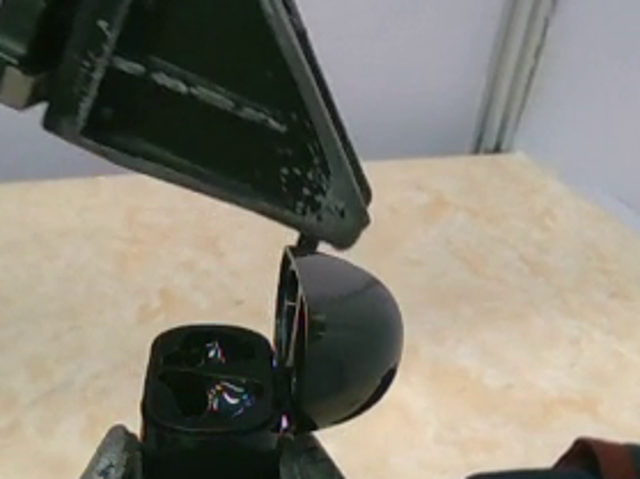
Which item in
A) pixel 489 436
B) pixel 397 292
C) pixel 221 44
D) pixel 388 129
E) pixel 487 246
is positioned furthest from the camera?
pixel 388 129

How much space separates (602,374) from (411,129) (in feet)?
1.361

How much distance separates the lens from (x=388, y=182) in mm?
838

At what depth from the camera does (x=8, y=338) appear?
0.543m

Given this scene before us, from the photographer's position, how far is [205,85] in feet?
0.744

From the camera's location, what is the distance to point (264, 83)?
0.746ft

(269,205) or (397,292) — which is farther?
(397,292)

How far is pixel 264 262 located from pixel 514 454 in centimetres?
24.1

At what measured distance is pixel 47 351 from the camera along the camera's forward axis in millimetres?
537

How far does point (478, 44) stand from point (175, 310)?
492mm

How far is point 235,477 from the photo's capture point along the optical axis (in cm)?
12.2

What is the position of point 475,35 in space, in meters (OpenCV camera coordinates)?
(0.154, -0.202, 0.936)

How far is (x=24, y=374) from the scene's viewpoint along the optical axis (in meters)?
0.514

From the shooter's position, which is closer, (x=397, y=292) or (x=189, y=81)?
(x=189, y=81)

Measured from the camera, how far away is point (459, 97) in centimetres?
96.2

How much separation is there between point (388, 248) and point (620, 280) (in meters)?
0.186

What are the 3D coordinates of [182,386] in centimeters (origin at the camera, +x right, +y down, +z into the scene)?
(-2.1, 2.2, 13.4)
